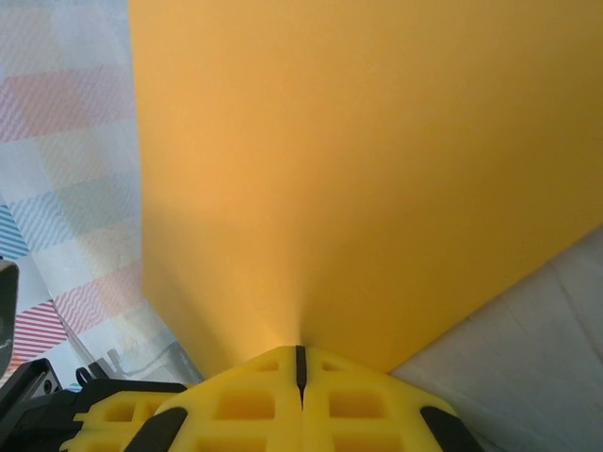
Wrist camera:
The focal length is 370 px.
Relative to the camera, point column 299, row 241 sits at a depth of 8 cm.
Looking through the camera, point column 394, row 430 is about 6 cm away.
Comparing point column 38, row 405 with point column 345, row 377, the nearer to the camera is point column 345, row 377.
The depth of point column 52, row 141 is 20 cm.
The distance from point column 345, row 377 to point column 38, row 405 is 12 cm.
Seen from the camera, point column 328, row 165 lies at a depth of 7 cm.
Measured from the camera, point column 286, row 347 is 9 cm away.
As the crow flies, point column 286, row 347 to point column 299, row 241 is 3 cm.
